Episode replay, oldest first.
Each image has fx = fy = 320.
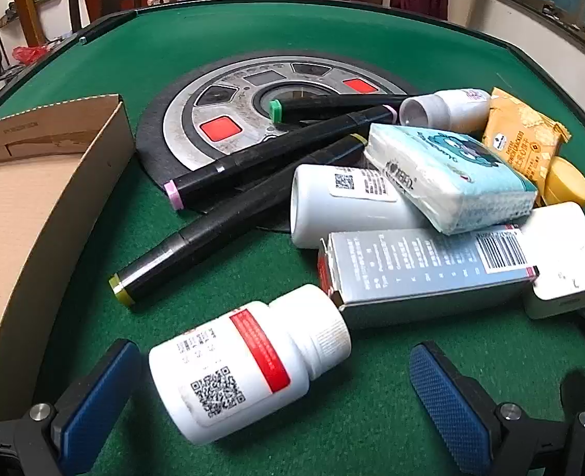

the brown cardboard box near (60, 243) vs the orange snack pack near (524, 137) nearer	the brown cardboard box
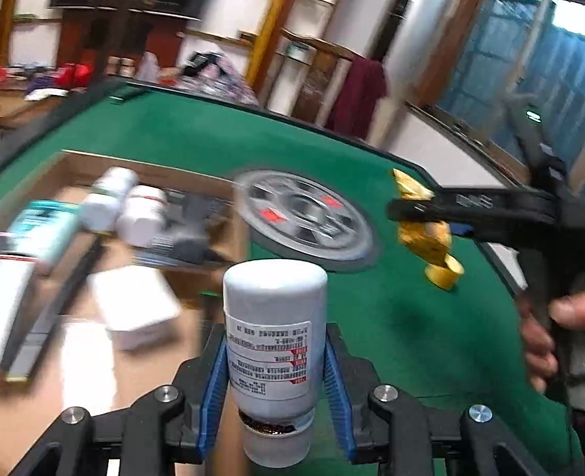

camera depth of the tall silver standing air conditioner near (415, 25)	1.552 meters
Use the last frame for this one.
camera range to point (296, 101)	1.360 meters
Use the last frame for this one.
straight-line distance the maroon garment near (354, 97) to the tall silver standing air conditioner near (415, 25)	0.921 meters
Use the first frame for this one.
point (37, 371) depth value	0.092 meters
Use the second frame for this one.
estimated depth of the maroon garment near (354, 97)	1.260 meters
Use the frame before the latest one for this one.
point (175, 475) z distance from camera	0.080 meters
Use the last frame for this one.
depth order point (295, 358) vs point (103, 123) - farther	point (103, 123)
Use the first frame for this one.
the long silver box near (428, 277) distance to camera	0.102 meters
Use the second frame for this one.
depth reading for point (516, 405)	0.265 meters
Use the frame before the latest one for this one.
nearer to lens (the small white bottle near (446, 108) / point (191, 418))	point (191, 418)
